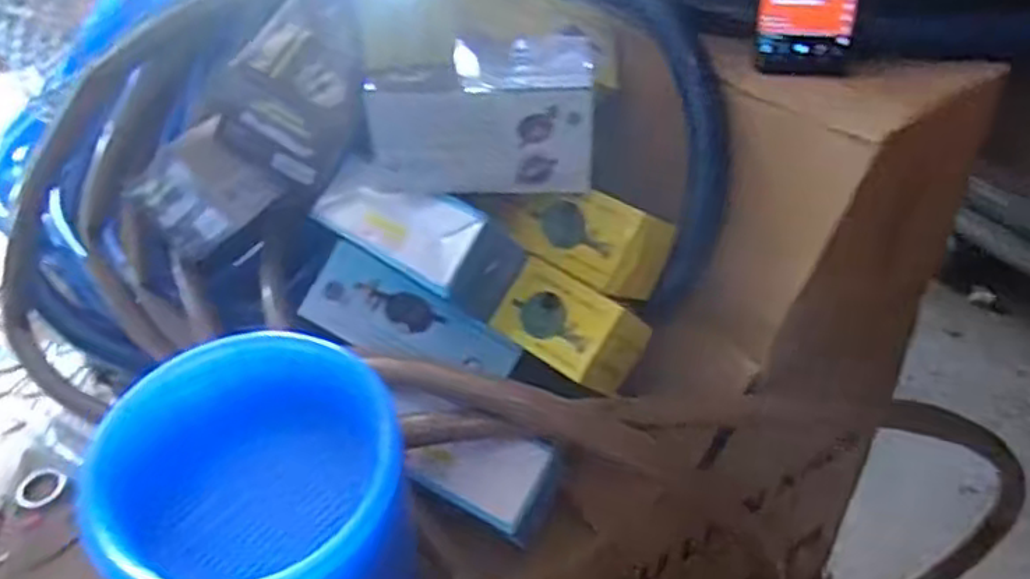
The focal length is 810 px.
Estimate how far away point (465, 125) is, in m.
0.614
